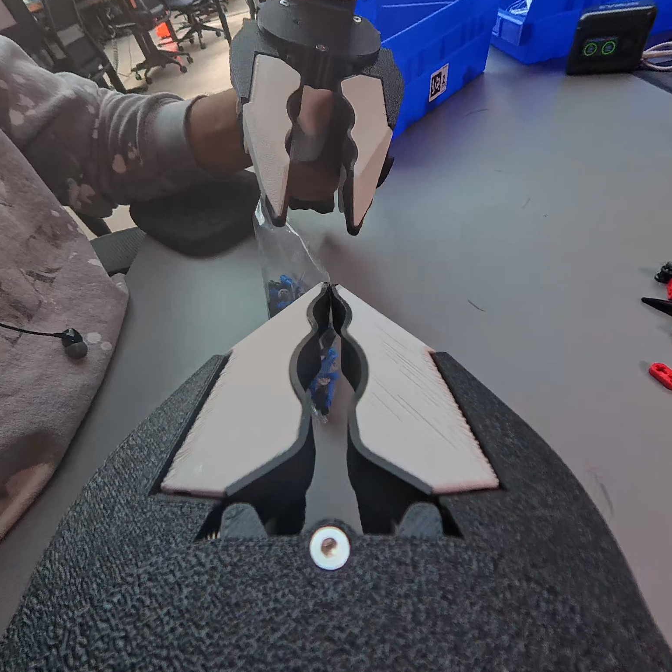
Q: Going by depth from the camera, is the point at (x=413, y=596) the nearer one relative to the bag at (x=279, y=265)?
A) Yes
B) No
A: A)
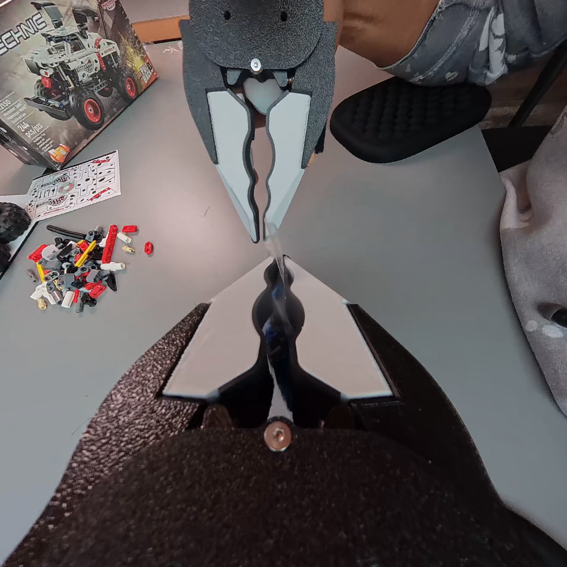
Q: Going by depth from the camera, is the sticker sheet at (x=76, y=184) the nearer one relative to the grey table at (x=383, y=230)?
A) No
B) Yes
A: A)
